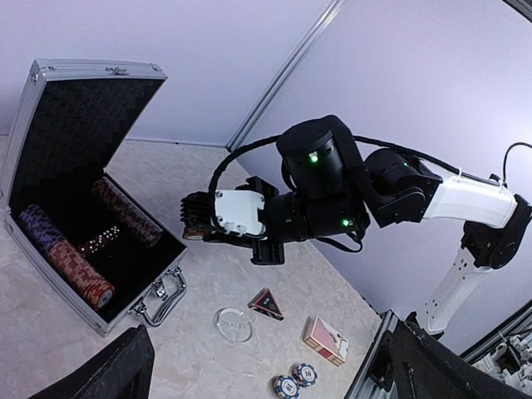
**Align with the briefcase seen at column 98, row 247: left or right? Format: JSON**
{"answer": "left"}

**Should the TCP slide left or right to align with the metal handle seen at column 170, row 301? Format: JSON**
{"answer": "left"}

**How far should I advance the hand so its fingertips are level with the metal handle seen at column 170, row 301? Use inches. Format: JSON**
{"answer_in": 8.7}

